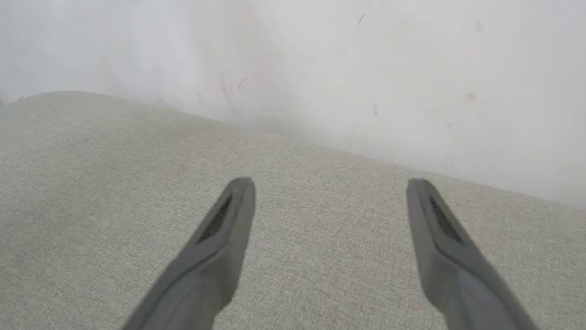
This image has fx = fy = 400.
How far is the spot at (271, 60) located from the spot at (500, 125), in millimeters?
roughly 338 mm
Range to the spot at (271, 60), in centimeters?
roughly 59.8 cm
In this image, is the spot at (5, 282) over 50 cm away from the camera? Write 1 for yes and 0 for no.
0
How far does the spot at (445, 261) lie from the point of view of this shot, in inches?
roughly 3.1 in
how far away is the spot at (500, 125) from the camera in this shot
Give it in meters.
roughly 0.485 m
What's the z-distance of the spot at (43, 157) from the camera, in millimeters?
roughly 455 mm
